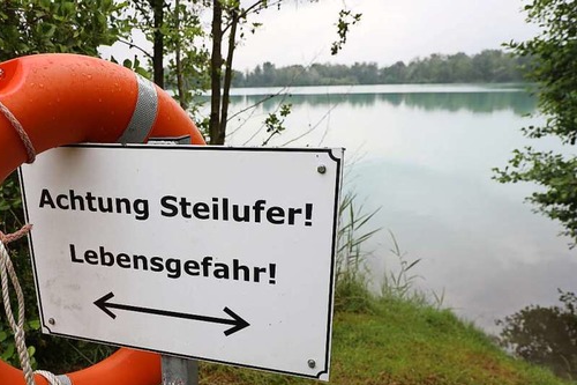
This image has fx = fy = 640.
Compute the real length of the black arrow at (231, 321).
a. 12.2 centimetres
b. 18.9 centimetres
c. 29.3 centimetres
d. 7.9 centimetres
c.
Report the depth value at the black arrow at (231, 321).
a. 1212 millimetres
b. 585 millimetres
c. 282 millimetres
a.
